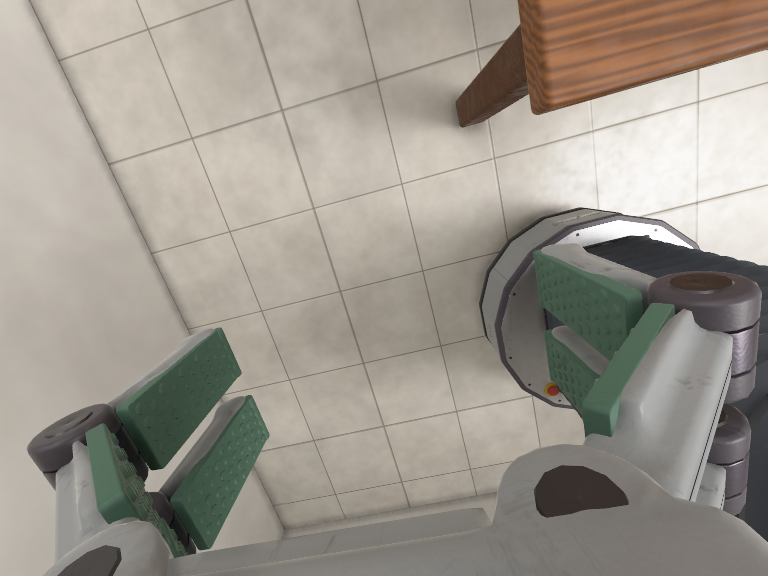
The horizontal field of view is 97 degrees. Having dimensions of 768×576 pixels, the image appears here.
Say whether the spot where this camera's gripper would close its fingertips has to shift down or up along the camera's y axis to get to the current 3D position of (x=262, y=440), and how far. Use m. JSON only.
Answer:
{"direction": "down", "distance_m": 0.036}

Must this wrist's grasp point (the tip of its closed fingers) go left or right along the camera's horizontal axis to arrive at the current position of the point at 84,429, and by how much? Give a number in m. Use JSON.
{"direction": "left", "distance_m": 0.068}

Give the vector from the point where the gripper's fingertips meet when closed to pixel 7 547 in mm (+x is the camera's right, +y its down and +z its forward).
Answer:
(-719, 471, 524)

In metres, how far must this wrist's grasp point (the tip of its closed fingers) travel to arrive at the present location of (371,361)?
1.20

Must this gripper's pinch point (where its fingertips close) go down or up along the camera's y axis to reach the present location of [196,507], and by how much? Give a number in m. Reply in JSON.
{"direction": "down", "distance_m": 0.037}

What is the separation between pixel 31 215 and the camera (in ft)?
2.75

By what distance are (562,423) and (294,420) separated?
3.545 feet

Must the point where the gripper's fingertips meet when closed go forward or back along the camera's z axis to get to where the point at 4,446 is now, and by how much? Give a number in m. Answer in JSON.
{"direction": "forward", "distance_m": 0.555}

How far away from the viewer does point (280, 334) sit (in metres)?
1.27

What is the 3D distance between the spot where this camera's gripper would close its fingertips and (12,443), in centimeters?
99.2

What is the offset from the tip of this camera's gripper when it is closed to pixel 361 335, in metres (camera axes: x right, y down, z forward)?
(-0.085, 0.153, 1.142)

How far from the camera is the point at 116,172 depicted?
1.11 meters

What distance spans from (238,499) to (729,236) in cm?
198.2

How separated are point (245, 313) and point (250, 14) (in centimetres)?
92.3

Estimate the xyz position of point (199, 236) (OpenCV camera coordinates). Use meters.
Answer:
(-0.631, -0.176, 1.168)

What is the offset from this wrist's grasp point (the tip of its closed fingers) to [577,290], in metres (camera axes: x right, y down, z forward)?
(0.049, -0.023, -0.038)

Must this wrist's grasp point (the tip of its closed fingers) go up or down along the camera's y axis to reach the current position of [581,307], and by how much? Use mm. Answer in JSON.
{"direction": "up", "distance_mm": 19}

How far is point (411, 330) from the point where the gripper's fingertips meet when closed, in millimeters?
1143

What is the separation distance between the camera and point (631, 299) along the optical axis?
0.230 feet

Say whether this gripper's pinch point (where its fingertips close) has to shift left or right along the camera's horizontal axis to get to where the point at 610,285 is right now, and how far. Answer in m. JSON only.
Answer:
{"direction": "right", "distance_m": 0.049}
